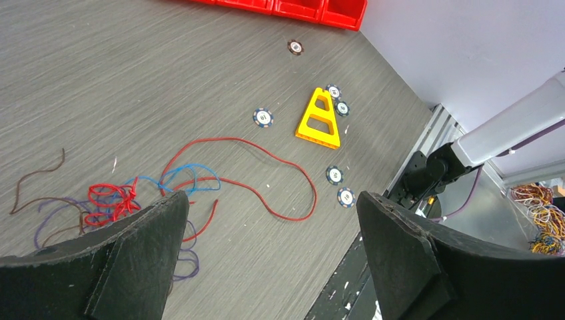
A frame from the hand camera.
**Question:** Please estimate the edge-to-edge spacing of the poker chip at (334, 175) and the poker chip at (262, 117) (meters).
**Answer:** 0.141 meters

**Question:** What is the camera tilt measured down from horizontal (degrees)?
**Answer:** 58 deg

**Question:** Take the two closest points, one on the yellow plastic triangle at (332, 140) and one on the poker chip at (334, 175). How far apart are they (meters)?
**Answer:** 0.039 meters

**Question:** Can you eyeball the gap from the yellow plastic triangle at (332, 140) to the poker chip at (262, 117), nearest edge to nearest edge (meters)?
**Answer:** 0.049 meters

